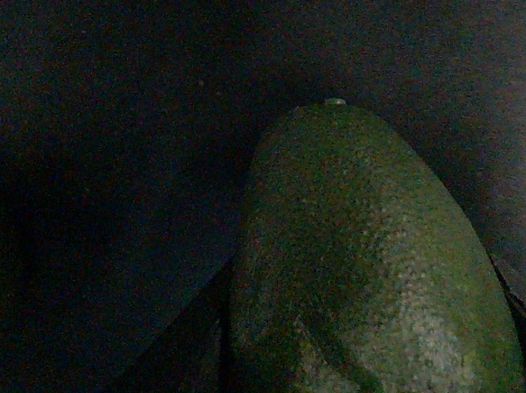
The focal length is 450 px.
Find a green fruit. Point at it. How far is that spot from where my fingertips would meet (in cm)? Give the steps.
Where the fingertips would meet: at (354, 264), depth ~ 10.0 cm
Green fruit: at (369, 315), depth ~ 6.2 cm
Ahead = object depth - fingertip depth = 6.2 - 10.0 = -3.8 cm
Right of the fingertips ~ -0.1 cm
Down from the fingertips ~ -0.2 cm
Distance = sqrt(ahead**2 + right**2 + down**2) = sqrt((-3.8)**2 + (-0.1)**2 + (-0.2)**2) = 3.8 cm
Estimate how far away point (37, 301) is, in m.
0.153
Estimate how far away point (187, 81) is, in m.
0.126
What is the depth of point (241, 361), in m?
0.067
